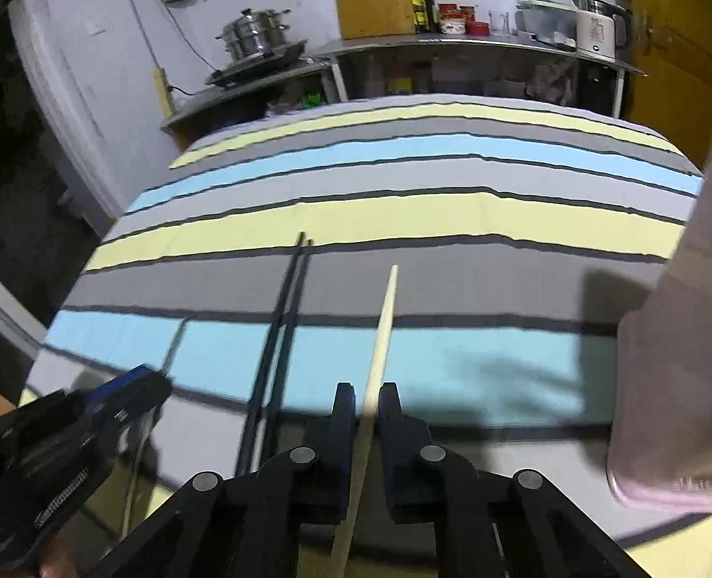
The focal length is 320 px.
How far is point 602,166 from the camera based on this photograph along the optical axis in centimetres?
20.1

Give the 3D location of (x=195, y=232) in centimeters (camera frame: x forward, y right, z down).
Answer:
(24.7, -13.9, -5.2)

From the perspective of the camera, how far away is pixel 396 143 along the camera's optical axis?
0.266 m

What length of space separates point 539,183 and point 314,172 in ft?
0.598

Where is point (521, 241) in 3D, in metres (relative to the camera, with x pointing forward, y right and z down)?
(0.161, 0.094, -0.028)

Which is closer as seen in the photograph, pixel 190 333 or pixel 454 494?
pixel 454 494

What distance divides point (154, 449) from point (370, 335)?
0.438 ft

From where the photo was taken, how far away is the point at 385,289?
161 millimetres

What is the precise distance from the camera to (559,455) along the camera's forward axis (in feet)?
0.298

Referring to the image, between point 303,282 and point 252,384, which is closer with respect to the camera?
point 252,384

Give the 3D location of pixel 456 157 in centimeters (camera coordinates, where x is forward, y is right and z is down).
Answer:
(23.1, 8.0, -10.8)

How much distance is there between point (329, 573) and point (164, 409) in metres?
0.122

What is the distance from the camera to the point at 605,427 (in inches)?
3.57

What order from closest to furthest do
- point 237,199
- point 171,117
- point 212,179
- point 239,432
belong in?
point 239,432
point 237,199
point 212,179
point 171,117

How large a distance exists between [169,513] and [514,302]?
15.7 cm

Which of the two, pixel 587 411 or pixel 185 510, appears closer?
pixel 185 510

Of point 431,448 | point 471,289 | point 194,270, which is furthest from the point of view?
point 194,270

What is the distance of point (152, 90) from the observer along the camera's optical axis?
0.875 meters

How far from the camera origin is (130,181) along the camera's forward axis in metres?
0.935

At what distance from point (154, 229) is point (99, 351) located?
14.3 cm

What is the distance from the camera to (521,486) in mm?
58

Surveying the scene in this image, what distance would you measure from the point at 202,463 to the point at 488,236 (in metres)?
0.194

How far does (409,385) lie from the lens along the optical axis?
0.413 feet
